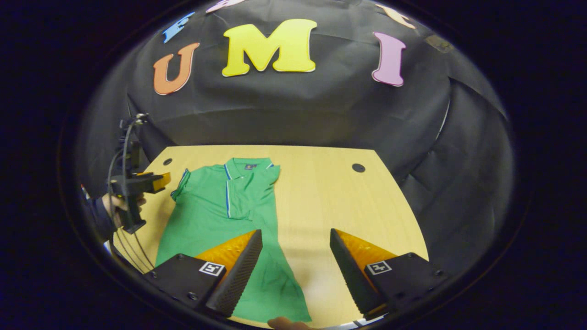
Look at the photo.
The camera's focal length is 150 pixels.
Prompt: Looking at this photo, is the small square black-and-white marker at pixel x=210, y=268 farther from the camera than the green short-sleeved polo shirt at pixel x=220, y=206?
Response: No.

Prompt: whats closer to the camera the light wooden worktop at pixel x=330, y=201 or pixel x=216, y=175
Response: The light wooden worktop at pixel x=330, y=201.

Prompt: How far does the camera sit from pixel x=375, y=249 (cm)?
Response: 8.8 centimetres.

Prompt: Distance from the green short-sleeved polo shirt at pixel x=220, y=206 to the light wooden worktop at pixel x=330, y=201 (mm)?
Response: 306 millimetres.

